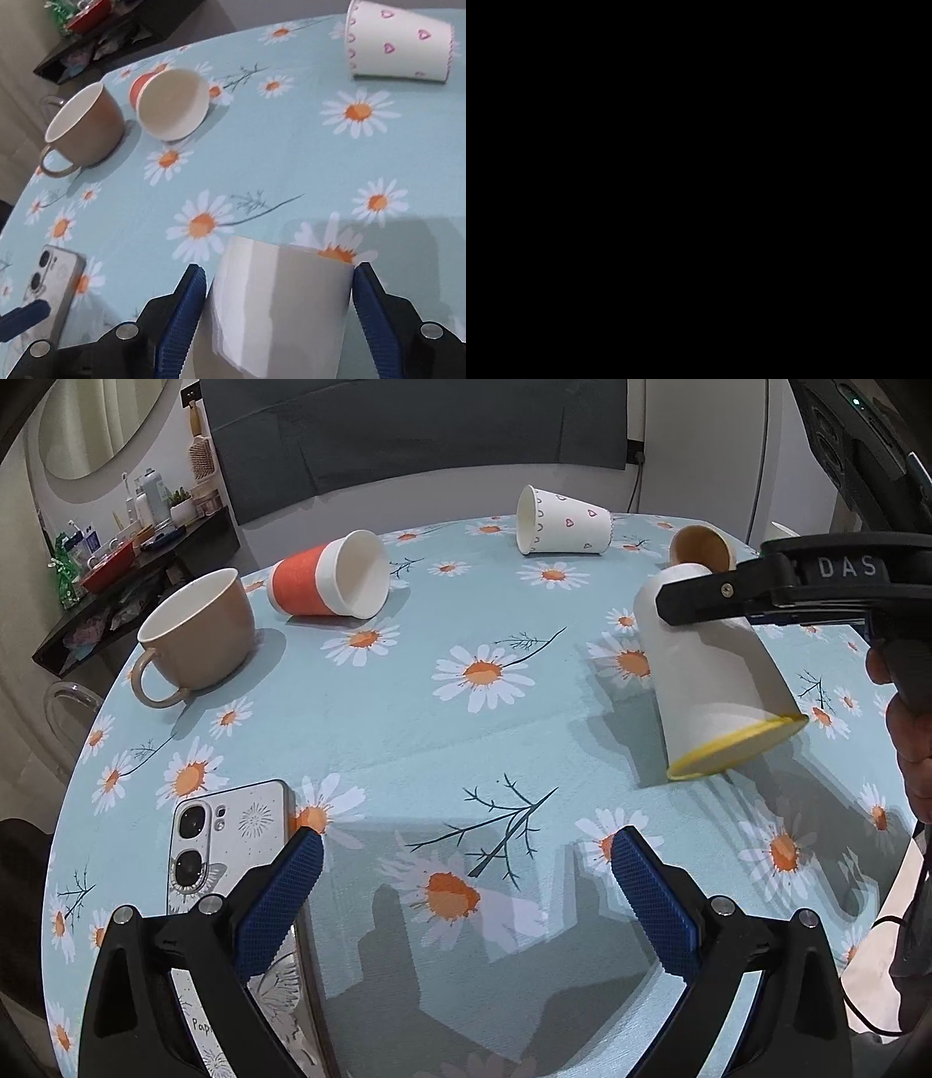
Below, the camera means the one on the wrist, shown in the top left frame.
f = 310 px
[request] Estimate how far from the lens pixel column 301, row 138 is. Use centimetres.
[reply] That's 25.1 centimetres.
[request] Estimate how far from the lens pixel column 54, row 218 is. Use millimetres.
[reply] Roughly 351 millimetres from the viewpoint.
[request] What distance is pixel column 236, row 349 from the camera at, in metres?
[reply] 0.096 metres from the camera.
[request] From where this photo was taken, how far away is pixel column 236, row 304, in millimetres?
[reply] 103 millimetres, roughly.
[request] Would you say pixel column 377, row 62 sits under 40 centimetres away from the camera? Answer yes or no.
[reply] yes
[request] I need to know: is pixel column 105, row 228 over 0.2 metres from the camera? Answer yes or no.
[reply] yes
